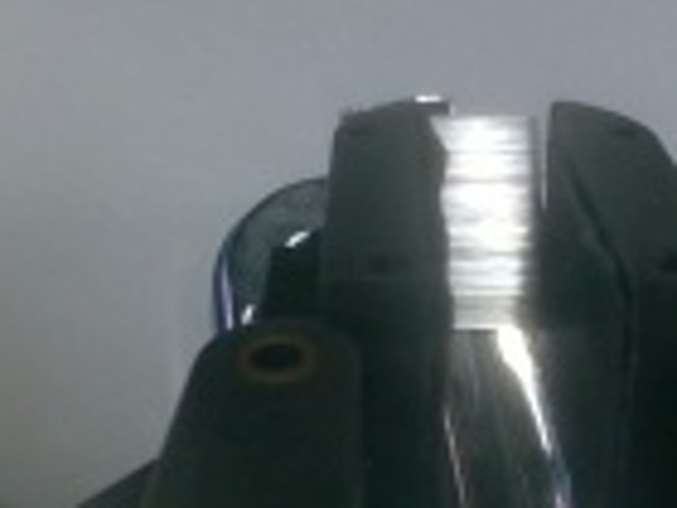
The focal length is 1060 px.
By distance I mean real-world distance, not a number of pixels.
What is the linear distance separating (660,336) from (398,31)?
0.123 meters

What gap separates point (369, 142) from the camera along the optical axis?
9.5 centimetres

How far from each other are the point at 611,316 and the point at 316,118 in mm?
109

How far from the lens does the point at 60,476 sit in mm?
158

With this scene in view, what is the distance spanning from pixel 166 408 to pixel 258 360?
3.56 inches

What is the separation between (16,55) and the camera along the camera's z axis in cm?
18.9

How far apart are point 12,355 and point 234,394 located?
10.6 centimetres

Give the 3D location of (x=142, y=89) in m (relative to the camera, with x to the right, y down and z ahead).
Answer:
(-0.034, -0.029, 0.185)

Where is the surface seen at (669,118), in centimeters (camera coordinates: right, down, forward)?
(5.7, -2.3, 17.7)

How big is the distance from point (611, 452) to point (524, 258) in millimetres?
22

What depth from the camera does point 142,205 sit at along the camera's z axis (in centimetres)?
17.5

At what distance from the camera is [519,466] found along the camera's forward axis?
9.3 cm

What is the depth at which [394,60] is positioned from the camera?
0.605 ft

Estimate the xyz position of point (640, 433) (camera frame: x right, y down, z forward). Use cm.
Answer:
(2.2, 1.3, 7.6)

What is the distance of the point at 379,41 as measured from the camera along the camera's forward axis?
7.33 inches

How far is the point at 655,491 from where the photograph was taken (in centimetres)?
7.7

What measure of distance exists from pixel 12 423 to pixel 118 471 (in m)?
0.018

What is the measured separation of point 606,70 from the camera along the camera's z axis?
0.181m
